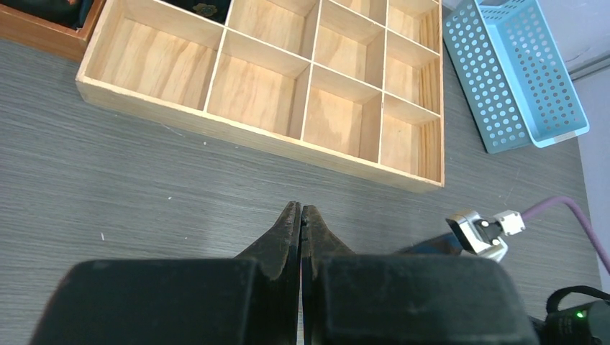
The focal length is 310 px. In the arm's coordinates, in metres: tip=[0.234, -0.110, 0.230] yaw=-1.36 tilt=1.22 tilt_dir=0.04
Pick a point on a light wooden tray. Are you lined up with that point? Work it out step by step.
Light wooden tray: at (308, 83)
Where the gripper would land if it went straight down: (215, 244)
Error right in the picture: about 0.082 m
Error up in the picture: about 0.191 m
Picture right, in the arm's axes = (cos(yaw), sin(yaw)) = (cos(-1.36), sin(-1.36)) = (0.209, -0.978)
Picture up, in the arm's axes = (-sin(yaw), cos(yaw)) = (0.978, 0.209)
Move = error right * picture right + error up * picture up = 0.082 * (0.209, -0.978) + 0.191 * (0.978, 0.209) = (0.204, -0.040) m
Target = tip + move = (0.234, -0.110) + (0.204, -0.040) = (0.438, -0.150) m
Distance to move = sqrt(0.204^2 + (-0.040)^2) = 0.208 m
Lined up (within 0.02 m)? 0.208 >= 0.02, so no
